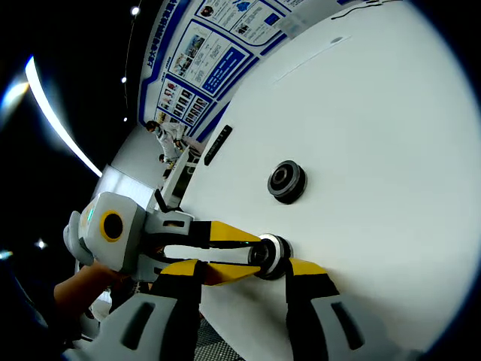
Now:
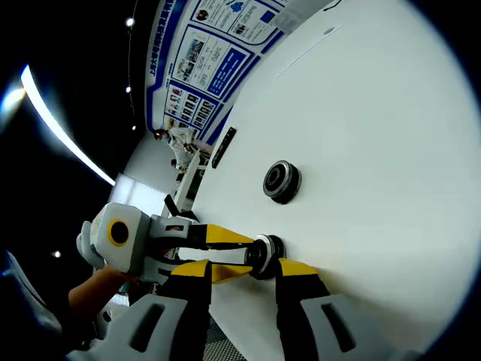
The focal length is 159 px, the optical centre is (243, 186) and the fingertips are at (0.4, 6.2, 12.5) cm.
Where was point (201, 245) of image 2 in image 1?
[202, 243]
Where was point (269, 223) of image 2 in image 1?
[272, 222]
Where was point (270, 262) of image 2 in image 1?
[280, 261]
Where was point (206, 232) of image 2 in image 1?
[210, 229]
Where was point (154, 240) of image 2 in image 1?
[150, 236]
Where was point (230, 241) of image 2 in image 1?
[236, 239]
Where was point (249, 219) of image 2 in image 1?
[249, 218]
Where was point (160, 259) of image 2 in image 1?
[156, 258]
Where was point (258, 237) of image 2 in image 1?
[265, 236]
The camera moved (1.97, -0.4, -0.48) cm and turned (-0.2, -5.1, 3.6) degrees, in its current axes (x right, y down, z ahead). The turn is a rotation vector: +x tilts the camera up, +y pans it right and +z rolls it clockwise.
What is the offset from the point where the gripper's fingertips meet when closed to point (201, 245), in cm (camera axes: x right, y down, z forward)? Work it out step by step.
Match in image 1: (202, 243)
Lens distortion: small
Corrected for the turn = (202, 243) rotated by (0.2, 5.1, -3.6) degrees = (220, 243)
Disparity in x = 220 - 201 = 19 px
Pixels from centre = 220 - 243 = -23 px
Depth = (focal length · move right - pixels from centre · move ahead) / disparity = (159 · 1.97 - (-23) · (-0.48)) / 19 = (313.23 - 11.04) / 19 = 302.19 / 19 = 15.9 cm
Right of the camera ≈ -4.6 cm
Down from the camera ≈ 6.4 cm
From the fingertips = (right, down, depth) - fingertips = (-4.6, 6.4, 15.9) - (0.4, 6.2, 12.5) = (-5.0, 0.2, 3.4) cm
Would closing now pinch that exact spot? no
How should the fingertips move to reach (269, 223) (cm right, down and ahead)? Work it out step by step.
Match in image 1: (272, 222)
Lens distortion: small
Corrected for the turn = (272, 222) rotated by (0.2, 5.1, -3.6) degrees = (289, 220)
Disparity in x = 289 - 269 = 20 px
Pixels from centre = 289 - 243 = 46 px
Depth = (focal length · move right - pixels from centre · move ahead) / disparity = (159 · 1.97 - 46 · (-0.48)) / 20 = (313.23 - (-22.08)) / 20 = 335.31 / 20 = 16.8 cm
Right of the camera ≈ 2.8 cm
Down from the camera ≈ 4.1 cm
From the fingertips = (right, down, depth) - fingertips = (2.8, 4.1, 16.8) - (0.4, 6.2, 12.5) = (2.4, -2.1, 4.3) cm
Would closing now pinch that exact spot? no
